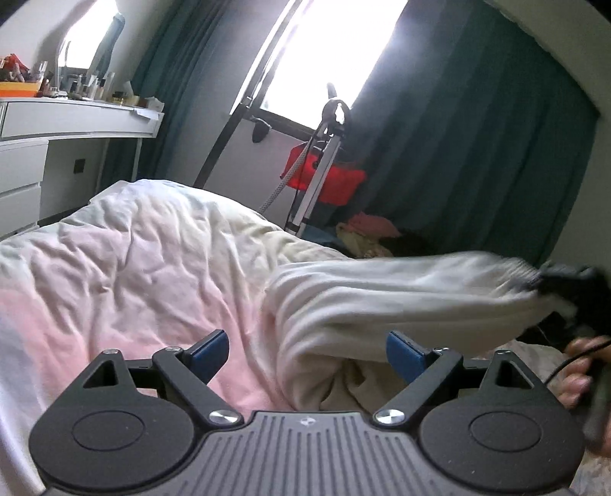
> checking depth order, pixel (533,124) or pixel (191,323) nearer the camera?
Looks like pixel (191,323).
> Estimate the camera's range to pixel (244,393).
Close to 0.26m.
> Find the distance between pixel (478,153) and the camera.
1.48m or so.
> Length of the straight line joining pixel (478,153) and pixel (188,97)?
They're about 1.91m apart.
> Distance of pixel (188,97) from the lens?
That's 1.52m.
> In the actual world, pixel (377,105) is how far from pixel (365,112)?
Straight line: 0.09m.
